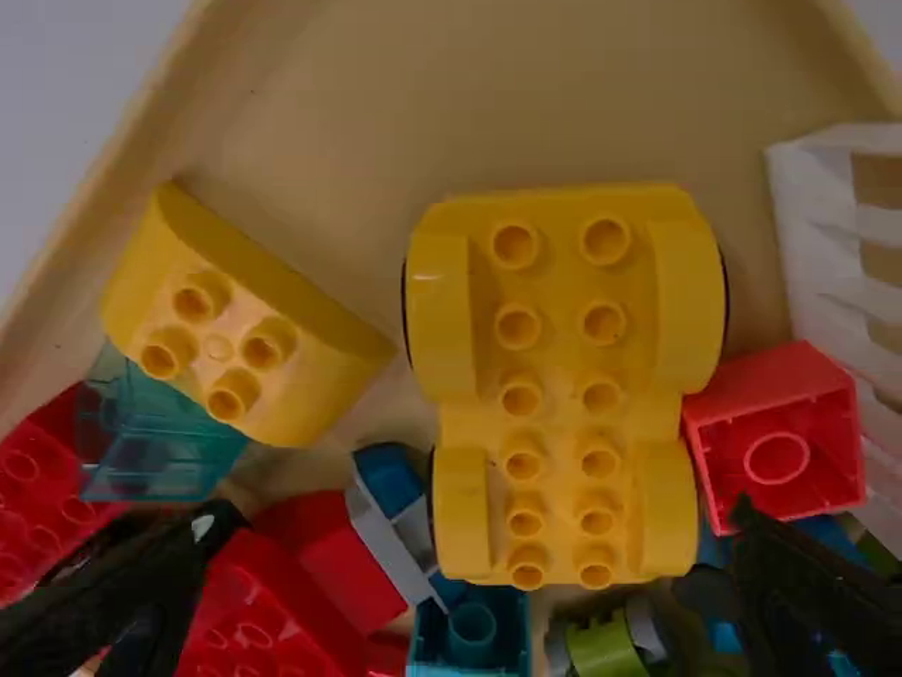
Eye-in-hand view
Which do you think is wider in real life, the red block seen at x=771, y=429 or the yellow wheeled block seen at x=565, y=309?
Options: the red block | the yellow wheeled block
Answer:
the yellow wheeled block
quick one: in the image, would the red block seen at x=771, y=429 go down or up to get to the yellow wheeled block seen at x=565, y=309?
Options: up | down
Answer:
up
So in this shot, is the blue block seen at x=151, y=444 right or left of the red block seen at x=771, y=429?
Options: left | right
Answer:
left
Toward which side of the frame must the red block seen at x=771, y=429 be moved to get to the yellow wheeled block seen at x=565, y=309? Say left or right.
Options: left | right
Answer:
left
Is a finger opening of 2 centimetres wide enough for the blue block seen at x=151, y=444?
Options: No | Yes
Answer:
No
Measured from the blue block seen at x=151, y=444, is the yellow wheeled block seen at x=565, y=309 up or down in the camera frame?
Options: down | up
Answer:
up
